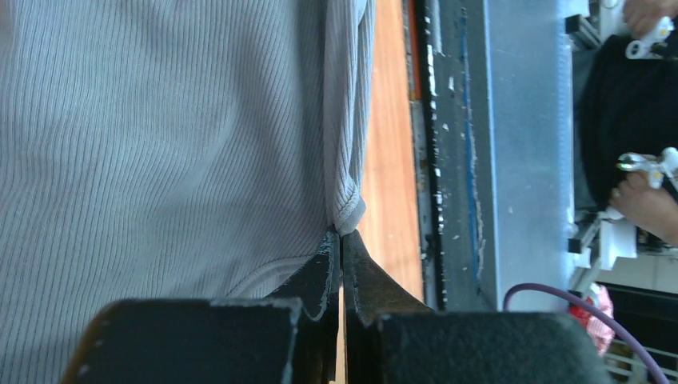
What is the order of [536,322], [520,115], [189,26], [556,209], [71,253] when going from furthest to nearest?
[556,209] → [520,115] → [189,26] → [71,253] → [536,322]

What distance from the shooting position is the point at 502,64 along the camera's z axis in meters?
0.412

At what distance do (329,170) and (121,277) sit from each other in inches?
3.45

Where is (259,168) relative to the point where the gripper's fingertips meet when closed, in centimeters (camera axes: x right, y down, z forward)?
(-3.7, -2.9, 0.4)

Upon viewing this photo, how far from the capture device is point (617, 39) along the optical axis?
75.6 cm

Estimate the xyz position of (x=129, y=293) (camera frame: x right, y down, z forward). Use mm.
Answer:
(-82, 37, 130)

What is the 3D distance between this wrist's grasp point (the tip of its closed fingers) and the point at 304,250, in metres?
0.021

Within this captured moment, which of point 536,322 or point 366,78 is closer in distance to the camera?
point 536,322

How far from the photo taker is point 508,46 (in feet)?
1.408

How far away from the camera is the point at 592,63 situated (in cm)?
77.6

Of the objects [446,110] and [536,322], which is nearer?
[536,322]

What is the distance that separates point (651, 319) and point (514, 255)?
401.2 cm

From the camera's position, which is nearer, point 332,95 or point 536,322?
point 536,322

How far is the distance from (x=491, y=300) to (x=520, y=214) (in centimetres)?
14.5

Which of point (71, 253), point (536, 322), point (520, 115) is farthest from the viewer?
point (520, 115)

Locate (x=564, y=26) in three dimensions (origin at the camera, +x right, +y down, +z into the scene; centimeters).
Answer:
(41.1, -31.8, 64.2)

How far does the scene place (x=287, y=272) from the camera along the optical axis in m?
0.160

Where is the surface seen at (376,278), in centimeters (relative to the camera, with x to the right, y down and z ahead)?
(0.8, 2.2, 9.2)

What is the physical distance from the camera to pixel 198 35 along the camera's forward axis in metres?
0.135

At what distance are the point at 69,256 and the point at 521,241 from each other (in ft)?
1.653

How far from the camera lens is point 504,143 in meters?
0.423

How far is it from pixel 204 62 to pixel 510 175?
40.7cm

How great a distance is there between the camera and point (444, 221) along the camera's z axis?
0.321 m

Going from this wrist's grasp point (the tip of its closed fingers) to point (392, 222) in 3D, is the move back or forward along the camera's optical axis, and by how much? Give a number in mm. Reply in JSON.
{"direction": "forward", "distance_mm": 112}

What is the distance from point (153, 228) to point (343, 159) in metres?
0.079

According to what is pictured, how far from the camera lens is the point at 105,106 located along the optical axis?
0.384 feet

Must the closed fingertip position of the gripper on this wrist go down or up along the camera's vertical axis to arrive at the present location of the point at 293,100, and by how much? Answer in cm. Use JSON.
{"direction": "up", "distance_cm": 5.9}
